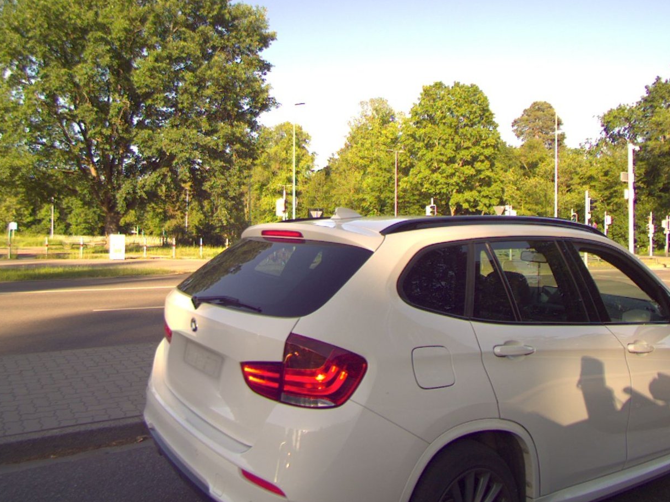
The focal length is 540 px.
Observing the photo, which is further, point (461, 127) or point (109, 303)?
point (461, 127)

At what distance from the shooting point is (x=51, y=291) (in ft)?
35.3

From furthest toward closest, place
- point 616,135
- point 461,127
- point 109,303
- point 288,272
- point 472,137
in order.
point 616,135 > point 472,137 > point 461,127 > point 109,303 > point 288,272

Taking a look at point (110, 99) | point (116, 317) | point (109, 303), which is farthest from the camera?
point (110, 99)

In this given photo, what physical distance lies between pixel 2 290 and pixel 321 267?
1077 cm

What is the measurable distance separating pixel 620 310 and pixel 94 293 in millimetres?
10307

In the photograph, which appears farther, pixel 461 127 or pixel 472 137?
pixel 472 137

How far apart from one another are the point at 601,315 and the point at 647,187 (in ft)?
256

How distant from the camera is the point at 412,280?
232cm

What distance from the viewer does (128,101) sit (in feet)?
111

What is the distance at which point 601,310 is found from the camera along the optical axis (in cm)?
352

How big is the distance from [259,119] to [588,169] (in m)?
54.0

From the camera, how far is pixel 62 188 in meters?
32.9

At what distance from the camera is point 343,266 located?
7.15 ft

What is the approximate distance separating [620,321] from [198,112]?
35.6 m

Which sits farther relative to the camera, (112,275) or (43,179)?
(43,179)

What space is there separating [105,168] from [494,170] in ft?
168

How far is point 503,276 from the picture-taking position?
8.83 ft

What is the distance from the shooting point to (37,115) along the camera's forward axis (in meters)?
28.2

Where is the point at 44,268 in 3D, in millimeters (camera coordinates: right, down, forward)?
(-8801, 536, 15614)

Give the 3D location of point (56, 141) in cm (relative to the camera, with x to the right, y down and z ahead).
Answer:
(-1972, -745, 3621)

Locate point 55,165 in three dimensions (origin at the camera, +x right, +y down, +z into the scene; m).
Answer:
(-18.42, -5.42, 33.84)

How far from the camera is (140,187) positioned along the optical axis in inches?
1450
